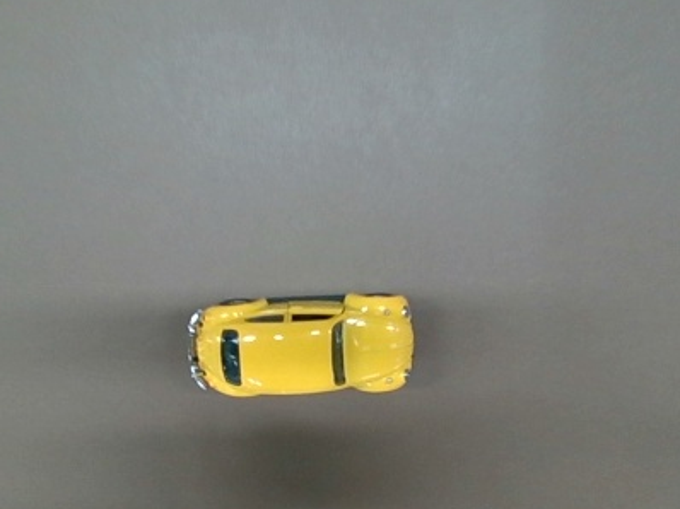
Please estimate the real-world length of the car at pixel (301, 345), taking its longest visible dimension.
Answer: Best guess, 10.6 cm.
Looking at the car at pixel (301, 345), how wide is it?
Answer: Around 4.4 cm across.
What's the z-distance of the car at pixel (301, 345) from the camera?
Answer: I'd say 29.6 cm.
